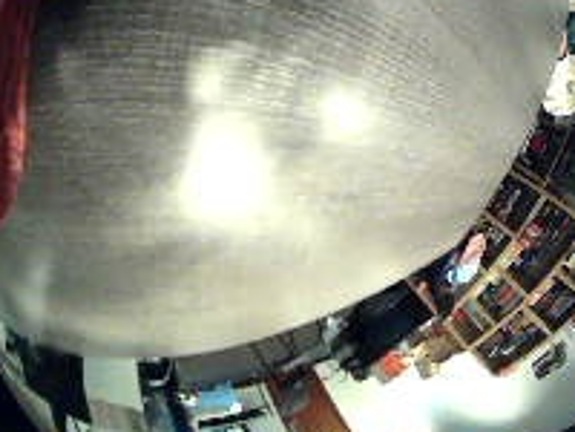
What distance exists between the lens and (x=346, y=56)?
0.068 metres

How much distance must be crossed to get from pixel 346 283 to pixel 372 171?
0.120 meters

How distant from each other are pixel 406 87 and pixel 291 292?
0.159 m

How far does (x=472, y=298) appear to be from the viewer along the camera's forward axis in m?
1.364

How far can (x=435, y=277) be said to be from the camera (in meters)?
1.082

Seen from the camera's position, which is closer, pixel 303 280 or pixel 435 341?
pixel 303 280

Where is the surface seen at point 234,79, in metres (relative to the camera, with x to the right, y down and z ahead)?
(-0.020, -0.045, 0.065)

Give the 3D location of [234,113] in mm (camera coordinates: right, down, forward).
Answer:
(-21, -36, 73)

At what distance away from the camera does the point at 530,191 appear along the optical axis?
0.998 meters

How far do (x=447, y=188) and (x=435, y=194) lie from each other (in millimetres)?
17

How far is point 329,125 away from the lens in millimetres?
87

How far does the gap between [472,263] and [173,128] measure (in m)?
1.484

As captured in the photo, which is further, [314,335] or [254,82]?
[314,335]

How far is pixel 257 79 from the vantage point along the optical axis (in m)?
0.067

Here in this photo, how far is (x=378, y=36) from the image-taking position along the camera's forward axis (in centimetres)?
6.3

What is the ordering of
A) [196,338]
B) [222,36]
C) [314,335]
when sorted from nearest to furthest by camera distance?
1. [222,36]
2. [196,338]
3. [314,335]

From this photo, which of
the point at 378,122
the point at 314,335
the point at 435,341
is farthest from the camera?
the point at 314,335

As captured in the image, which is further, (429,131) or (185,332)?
(185,332)

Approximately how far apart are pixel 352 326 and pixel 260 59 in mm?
3108

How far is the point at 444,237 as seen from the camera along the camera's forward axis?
9.08 inches

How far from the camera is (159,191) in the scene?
0.084 metres

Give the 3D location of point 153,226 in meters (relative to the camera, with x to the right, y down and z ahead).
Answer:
(-0.061, 0.006, 0.094)

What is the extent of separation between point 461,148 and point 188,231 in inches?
7.65
